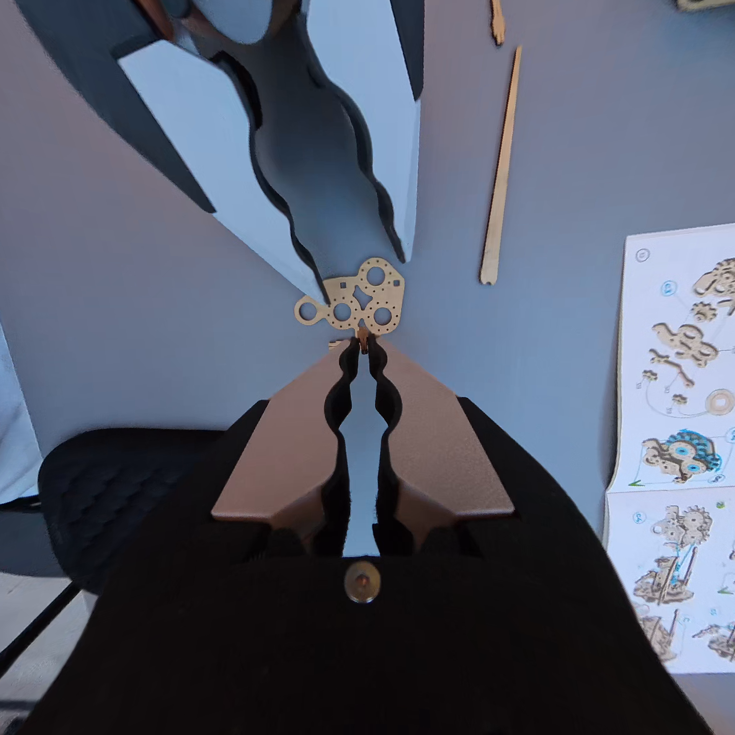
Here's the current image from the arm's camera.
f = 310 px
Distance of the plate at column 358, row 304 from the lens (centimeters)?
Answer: 17.5cm
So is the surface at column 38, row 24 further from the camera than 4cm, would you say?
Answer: Yes
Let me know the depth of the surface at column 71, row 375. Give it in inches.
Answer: 7.8in
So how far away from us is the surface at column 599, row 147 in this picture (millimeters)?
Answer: 152mm
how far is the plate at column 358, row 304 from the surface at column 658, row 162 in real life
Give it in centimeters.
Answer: 16.4cm
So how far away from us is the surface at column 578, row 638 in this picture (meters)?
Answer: 0.044m
